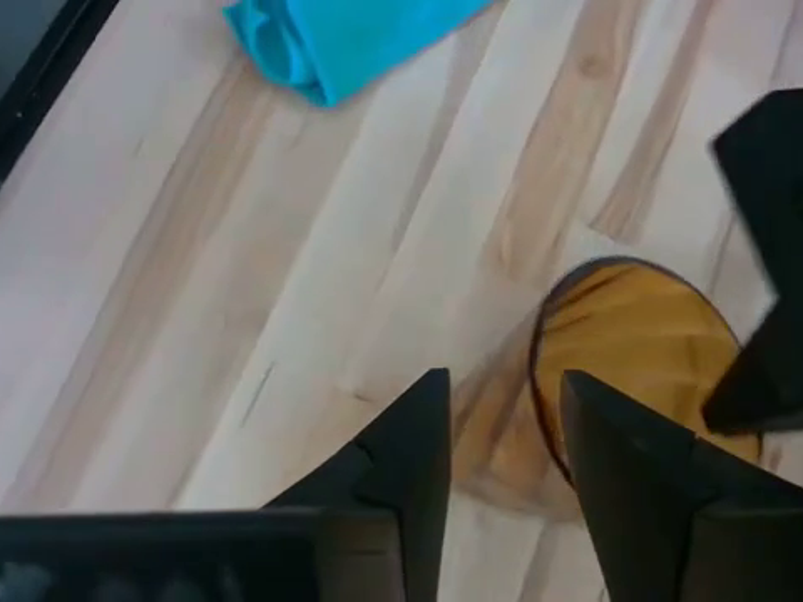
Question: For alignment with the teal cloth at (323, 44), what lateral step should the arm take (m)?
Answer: Left 0.089 metres

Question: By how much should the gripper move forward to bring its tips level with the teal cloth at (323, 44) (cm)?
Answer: Roughly 22.5 centimetres

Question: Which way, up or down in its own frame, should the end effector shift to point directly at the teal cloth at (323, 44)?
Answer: Up

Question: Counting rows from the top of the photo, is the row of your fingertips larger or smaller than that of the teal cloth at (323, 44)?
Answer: Larger

